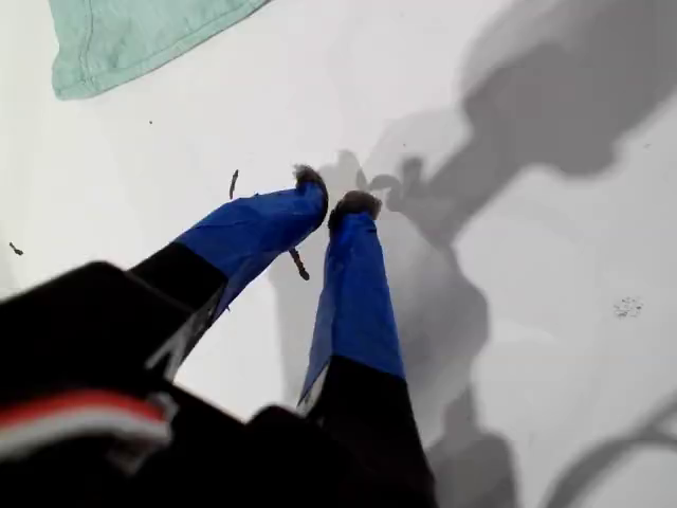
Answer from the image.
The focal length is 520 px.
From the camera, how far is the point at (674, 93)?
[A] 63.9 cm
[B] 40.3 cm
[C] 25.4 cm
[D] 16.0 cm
D
